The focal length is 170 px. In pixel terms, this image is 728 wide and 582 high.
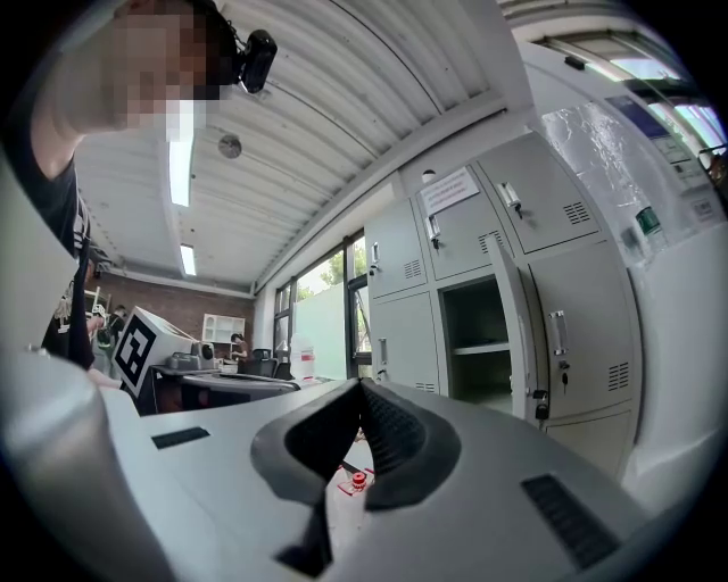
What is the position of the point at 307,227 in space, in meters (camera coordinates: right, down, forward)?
(-0.789, -0.915, 2.260)

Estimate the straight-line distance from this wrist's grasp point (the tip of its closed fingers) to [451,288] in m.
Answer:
0.531

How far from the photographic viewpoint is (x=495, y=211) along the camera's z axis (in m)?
0.446

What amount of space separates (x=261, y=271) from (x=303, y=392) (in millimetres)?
4175

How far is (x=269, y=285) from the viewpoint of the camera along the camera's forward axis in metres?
3.650

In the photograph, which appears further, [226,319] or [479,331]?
[226,319]

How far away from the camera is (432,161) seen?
3.831ft

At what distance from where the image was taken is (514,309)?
217 millimetres

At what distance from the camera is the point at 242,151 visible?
1.155 metres

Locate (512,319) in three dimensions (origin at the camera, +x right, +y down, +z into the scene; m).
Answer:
(0.232, 0.042, 0.218)

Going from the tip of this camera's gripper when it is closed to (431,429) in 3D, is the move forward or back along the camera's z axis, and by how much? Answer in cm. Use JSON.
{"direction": "back", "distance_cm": 5.7}

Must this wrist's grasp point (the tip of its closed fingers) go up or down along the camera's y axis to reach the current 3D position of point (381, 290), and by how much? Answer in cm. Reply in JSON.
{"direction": "up", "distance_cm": 6.4}

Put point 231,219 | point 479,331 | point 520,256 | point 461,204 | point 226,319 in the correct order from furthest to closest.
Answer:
point 226,319 > point 231,219 > point 479,331 > point 461,204 > point 520,256

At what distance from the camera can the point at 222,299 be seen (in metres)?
3.549

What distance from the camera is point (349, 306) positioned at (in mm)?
1957

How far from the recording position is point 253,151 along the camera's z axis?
119.2cm

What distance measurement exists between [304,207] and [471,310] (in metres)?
2.162

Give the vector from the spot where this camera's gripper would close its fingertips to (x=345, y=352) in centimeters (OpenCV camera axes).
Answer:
(-20.4, 62.4, 176.0)

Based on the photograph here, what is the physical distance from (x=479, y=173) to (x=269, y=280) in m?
4.005

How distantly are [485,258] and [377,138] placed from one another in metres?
1.546

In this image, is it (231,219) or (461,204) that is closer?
(461,204)

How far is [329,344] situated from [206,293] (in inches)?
141.74

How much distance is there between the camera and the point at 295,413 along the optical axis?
0.194 ft

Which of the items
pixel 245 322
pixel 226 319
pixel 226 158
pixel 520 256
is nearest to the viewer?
pixel 520 256

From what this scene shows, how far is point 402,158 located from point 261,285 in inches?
153.94

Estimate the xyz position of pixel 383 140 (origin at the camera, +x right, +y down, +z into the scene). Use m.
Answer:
(0.184, -1.413, 1.273)

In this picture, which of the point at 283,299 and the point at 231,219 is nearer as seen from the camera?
the point at 231,219
